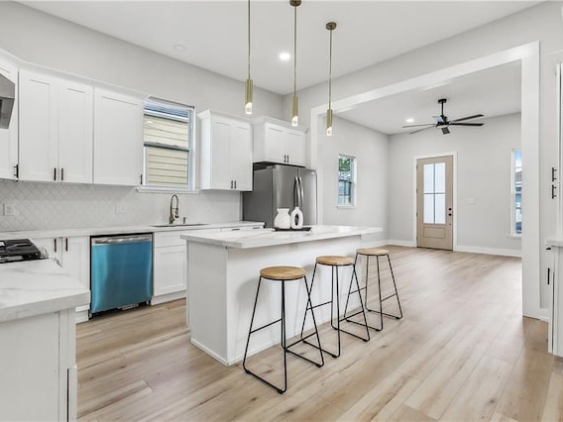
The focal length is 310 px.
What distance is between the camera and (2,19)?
3.13m

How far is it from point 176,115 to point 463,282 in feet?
15.8

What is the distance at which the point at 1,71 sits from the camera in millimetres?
2768

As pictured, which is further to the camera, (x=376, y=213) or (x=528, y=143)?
(x=376, y=213)

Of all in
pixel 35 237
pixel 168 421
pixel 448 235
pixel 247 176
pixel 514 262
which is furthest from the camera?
pixel 448 235

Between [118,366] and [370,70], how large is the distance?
184 inches

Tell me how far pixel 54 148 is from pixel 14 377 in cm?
296

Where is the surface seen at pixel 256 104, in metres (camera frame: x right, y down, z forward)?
(-0.44, -1.86, 5.50)

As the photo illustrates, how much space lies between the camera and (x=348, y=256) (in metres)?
3.43

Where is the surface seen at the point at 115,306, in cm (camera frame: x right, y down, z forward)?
(-175, 101, 334)

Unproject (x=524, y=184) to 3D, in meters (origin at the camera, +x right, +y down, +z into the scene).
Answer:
(2.53, -0.27, 3.26)

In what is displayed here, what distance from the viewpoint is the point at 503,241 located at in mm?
6827

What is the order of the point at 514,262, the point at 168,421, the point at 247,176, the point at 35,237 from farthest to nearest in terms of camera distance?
the point at 514,262 > the point at 247,176 > the point at 35,237 > the point at 168,421

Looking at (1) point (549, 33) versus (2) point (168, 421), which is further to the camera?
(1) point (549, 33)

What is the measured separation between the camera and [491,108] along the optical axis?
6.28m

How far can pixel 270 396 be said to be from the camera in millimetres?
1915

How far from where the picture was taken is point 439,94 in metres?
5.59

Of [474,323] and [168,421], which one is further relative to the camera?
[474,323]

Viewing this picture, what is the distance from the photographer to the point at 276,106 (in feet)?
19.2

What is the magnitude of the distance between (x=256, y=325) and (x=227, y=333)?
0.28 meters

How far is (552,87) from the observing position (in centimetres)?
309

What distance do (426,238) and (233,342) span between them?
7.00 m

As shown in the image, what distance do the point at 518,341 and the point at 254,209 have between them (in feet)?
11.9
